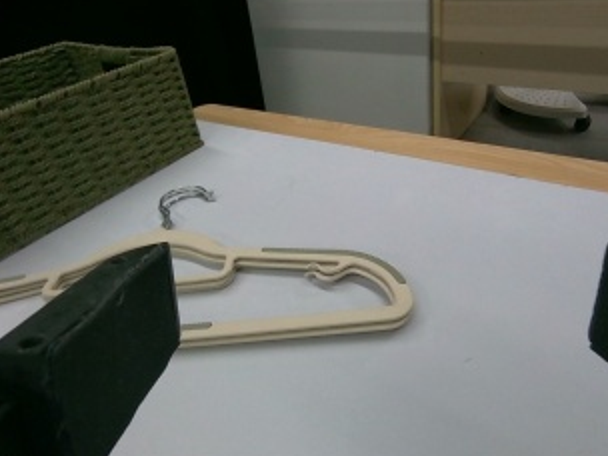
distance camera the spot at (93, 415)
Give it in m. Depth: 0.066 metres.
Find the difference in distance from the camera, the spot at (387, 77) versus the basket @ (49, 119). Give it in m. About 1.094 metres further away.
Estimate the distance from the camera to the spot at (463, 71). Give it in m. About 1.410 metres from the camera.
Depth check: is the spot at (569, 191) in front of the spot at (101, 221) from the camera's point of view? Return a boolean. true
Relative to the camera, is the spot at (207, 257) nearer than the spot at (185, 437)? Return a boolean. false
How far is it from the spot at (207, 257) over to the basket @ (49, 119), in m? Around 0.211 metres.
